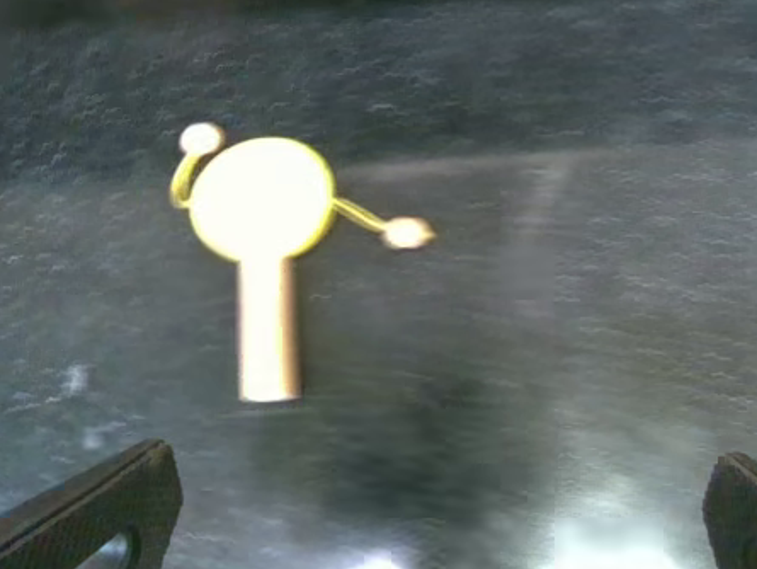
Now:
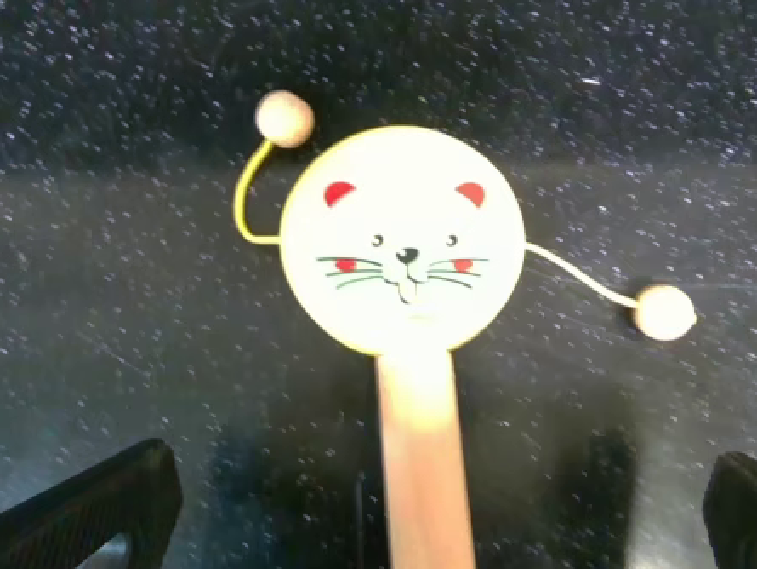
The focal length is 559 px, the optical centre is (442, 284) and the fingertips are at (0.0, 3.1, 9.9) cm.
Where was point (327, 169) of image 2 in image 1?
[219, 160]
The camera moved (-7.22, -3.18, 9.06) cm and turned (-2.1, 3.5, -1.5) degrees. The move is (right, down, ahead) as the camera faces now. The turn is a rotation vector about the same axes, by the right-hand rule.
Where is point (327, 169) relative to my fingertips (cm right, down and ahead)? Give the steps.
Same point in image 1: (219, 160)
Lens distortion: small
Corrected for the turn = (219, 160) rotated by (2.1, -3.5, 1.5) degrees = (180, 128)
Parallax in x = 180 - 327 = -147 px
Pixels from centre = 180 - 442 = -262 px
Depth = (focal length * move right - pixels from centre * move ahead) / parallax = (559 * (-7.22) - (-262) * 9.06) / (-147) = (-4035.98 - (-2373.72)) / (-147) = -1662.26 / (-147) = 11.3 cm
Right of the camera = (x - centre x) * depth / focal length = (327 - 442) * 11.3 / 559 = -2.3 cm
Down from the camera = (y - centre y) * depth / focal length = (169 - 284) * 11.3 / 559 = -2.3 cm
Offset = (right, down, depth) - fingertips = (-2.3, -2.3, 11.3) - (0.0, 3.1, 9.9) = (-2.3, -5.4, 1.4) cm
Between the fingers? no
